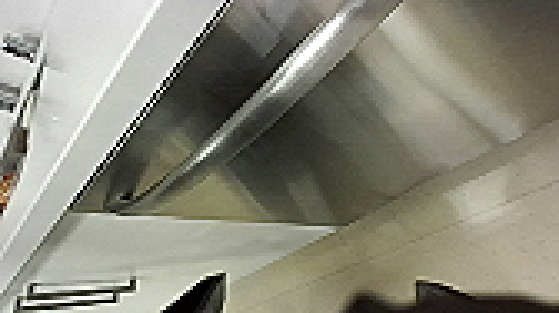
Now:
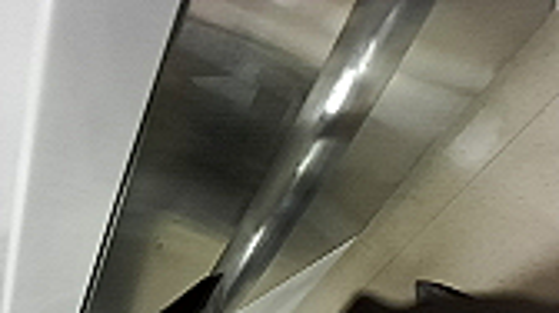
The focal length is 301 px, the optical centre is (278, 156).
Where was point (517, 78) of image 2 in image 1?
[541, 150]
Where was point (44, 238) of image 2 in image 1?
[155, 52]
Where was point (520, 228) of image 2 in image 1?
[482, 279]
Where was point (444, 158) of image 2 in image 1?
[445, 194]
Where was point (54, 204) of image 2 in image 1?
[170, 34]
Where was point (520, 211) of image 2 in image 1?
[489, 265]
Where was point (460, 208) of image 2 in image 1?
[439, 242]
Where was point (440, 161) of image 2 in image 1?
[441, 195]
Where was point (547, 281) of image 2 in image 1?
out of view
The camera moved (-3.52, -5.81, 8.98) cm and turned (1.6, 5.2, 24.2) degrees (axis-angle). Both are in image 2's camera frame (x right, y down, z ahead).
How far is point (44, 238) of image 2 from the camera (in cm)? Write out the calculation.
In image 1: (155, 52)
Lens distortion: small
Without the rotation = (155, 52) rotated by (-1.6, -5.2, -24.2) degrees = (91, 124)
Shift in y = 124 - 238 = -114 px
Pixels from centre = 124 - 156 = -32 px
Depth = (focal length · move down - pixels from centre · move ahead) / shift = (301 · (-5.81) - (-32) · 8.98) / (-114) = (-1748.81 - (-287.36)) / (-114) = -1461.45 / (-114) = 12.8 cm
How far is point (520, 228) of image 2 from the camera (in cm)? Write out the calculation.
In image 1: (482, 279)
Lens distortion: small
Without the rotation = (482, 279) rotated by (-1.6, -5.2, -24.2) degrees = (478, 196)
Shift in x = 478 - 520 = -42 px
Pixels from centre = 478 - 278 = 200 px
Depth = (focal length · move right - pixels from centre · move ahead) / shift = (301 · (-3.52) - 200 · 8.98) / (-42) = (-1059.52 - 1796) / (-42) = -2855.52 / (-42) = 68.0 cm
